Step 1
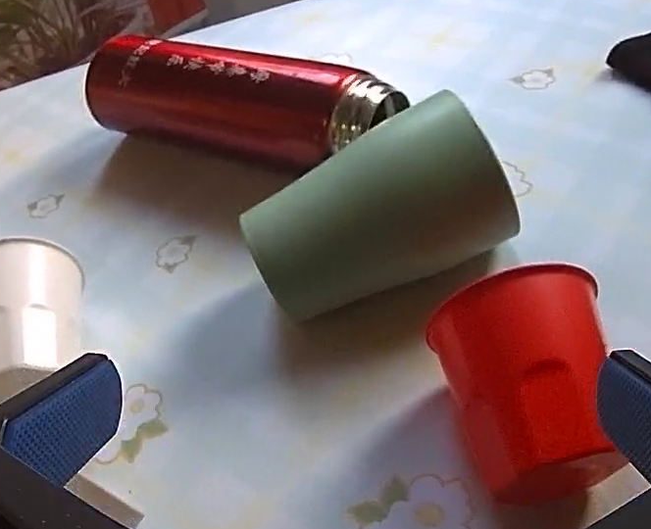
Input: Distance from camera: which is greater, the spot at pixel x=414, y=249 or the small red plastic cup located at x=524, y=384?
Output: the spot at pixel x=414, y=249
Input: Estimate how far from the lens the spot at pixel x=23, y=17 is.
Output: 39.4 in
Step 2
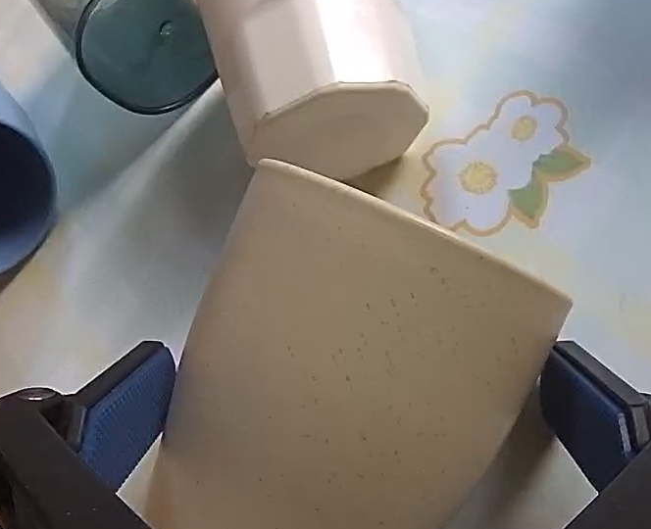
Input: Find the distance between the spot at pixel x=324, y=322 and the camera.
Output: 4.6 in
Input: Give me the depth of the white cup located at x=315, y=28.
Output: 6.8 in
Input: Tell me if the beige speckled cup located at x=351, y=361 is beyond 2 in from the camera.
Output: yes
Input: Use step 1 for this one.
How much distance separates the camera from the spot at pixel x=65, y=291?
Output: 12.8 in
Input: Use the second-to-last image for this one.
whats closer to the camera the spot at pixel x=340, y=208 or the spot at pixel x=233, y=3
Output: the spot at pixel x=340, y=208
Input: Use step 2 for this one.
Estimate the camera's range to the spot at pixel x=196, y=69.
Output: 9.9 in
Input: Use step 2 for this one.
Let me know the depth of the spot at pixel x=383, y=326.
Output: 4.6 in
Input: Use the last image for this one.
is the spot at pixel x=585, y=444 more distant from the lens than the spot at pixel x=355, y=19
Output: no
